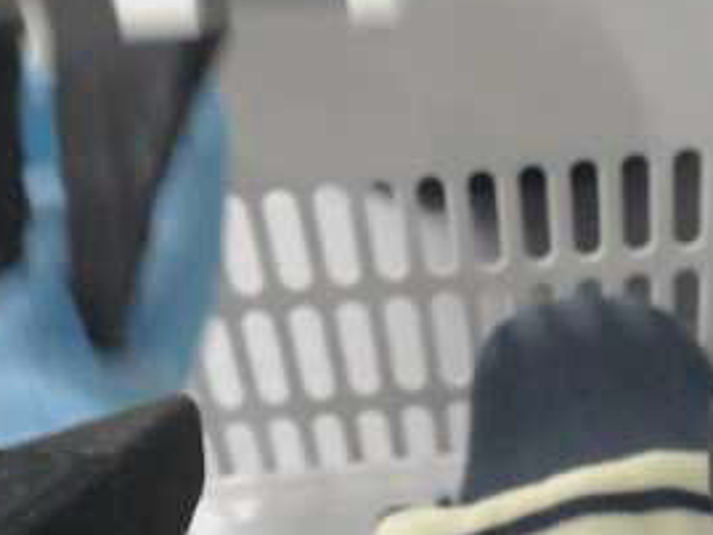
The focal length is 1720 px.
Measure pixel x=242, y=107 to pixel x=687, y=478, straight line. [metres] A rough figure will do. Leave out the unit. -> 0.16
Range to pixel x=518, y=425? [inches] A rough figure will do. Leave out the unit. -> 15
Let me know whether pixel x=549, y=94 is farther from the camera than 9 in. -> yes
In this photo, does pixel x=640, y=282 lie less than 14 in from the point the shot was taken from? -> no
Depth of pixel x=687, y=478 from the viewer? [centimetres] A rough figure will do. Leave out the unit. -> 33
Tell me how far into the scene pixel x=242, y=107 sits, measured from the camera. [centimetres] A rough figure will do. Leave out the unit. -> 43
